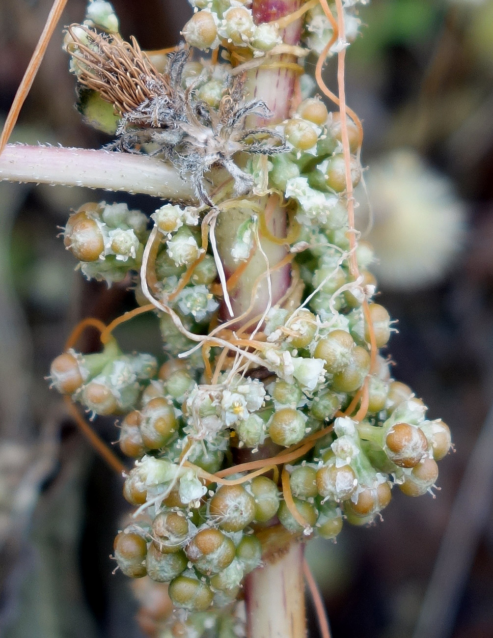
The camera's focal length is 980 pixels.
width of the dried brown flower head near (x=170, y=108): 0.7 centimeters
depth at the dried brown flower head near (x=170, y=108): 6.4 centimeters
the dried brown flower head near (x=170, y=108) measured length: 1.5 centimeters
